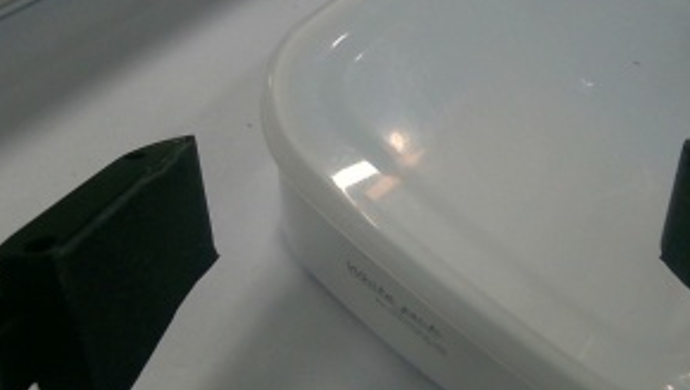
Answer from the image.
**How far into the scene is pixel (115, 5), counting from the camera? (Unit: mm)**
I'd estimate 195 millimeters.

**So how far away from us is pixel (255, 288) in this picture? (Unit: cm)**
Roughly 15 centimeters from the viewpoint.

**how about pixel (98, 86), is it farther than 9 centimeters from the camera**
yes

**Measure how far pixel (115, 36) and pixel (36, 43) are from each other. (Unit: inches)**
About 1 inch.

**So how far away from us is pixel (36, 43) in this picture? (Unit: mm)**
Roughly 183 millimeters.

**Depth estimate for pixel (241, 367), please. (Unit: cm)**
I'd estimate 14 centimeters.

